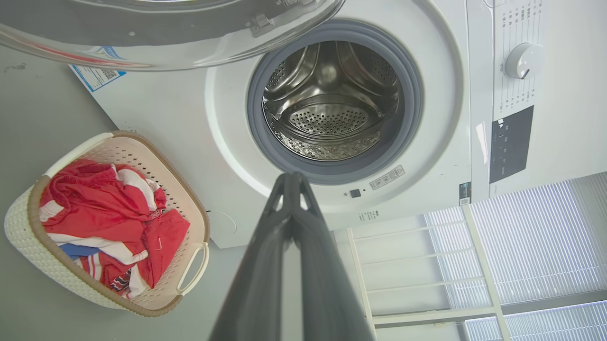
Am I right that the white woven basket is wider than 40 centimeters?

no

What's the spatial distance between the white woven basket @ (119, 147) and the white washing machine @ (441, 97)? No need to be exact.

61 centimeters

